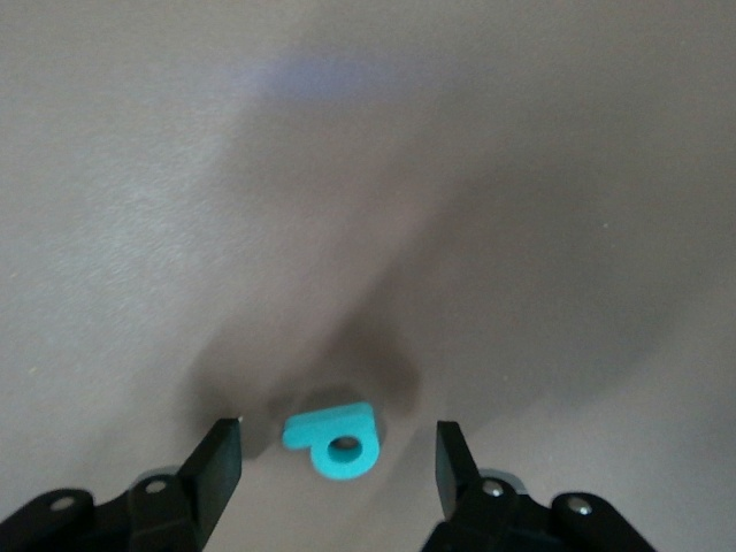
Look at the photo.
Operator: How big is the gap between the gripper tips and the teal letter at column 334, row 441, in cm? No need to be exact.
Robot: 1 centimetre
